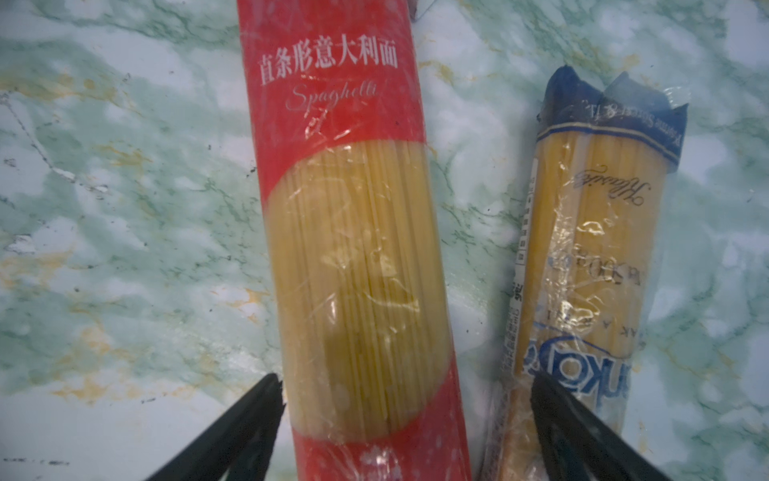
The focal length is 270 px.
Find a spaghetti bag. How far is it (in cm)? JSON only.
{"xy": [369, 364], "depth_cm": 10.7}
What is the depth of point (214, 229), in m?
0.14
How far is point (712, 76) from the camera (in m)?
0.17
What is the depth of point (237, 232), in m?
0.14
